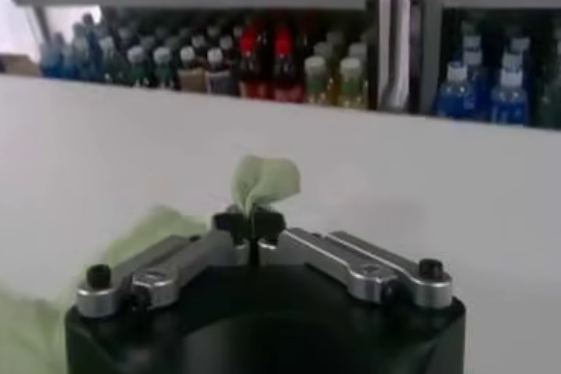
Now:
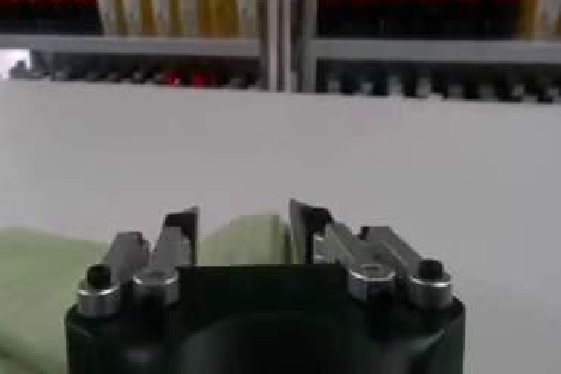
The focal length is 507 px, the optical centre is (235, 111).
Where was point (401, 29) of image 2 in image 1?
out of view
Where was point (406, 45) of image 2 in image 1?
out of view
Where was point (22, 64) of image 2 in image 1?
[88, 19]
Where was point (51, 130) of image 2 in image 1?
[7, 189]
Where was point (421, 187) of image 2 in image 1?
out of view
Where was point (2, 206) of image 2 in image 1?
out of view
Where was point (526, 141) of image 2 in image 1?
out of view
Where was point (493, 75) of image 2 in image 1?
out of view
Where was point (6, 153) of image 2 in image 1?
out of view
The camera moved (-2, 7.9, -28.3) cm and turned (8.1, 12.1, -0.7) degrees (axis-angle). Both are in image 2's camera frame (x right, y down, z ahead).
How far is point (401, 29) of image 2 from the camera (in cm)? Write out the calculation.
Same point in image 1: out of view, so can't triangulate
Estimated depth: about 109.9 cm
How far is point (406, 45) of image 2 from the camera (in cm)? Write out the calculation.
Same point in image 1: out of view, so can't triangulate
Estimated depth: about 106.8 cm
